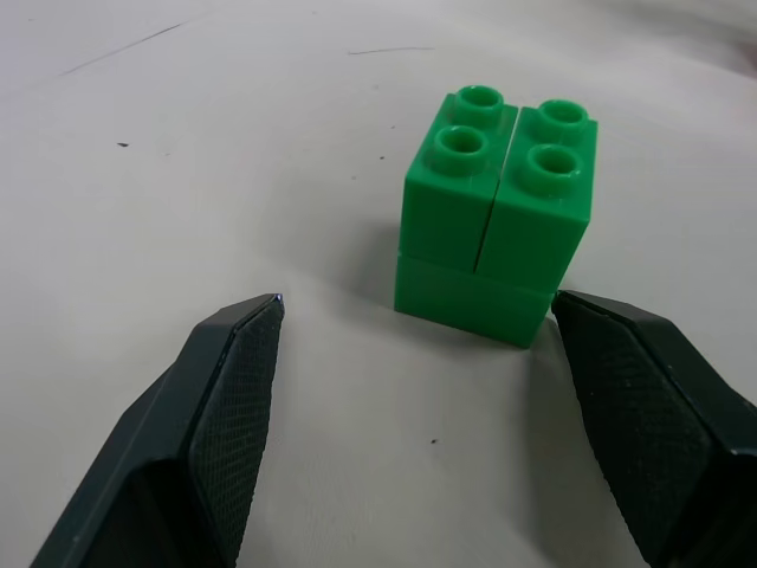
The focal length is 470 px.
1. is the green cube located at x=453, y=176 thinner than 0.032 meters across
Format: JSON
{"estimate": true}
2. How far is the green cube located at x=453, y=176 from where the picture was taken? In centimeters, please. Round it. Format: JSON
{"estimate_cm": 8}
